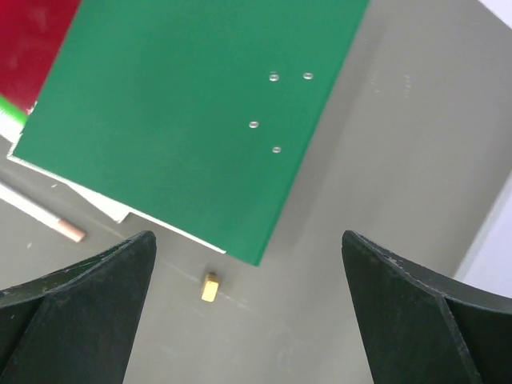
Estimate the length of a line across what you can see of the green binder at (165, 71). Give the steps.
True size ≈ 27.9 cm
Edge pixels: (69, 31), (312, 133)
Size in the image = √((312 - 69)² + (133 - 31)²) = 264 px
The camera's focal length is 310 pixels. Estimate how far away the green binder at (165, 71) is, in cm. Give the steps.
Distance = focal length × true size / size in the image = 310 × 27.9 / 264 = 32.8 cm
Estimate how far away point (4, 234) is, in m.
0.341
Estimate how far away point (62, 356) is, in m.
0.077
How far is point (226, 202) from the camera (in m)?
0.313
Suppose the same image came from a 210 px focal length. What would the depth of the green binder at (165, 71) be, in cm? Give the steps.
Distance = focal length × true size / size in the image = 210 × 27.9 / 264 = 22.2 cm
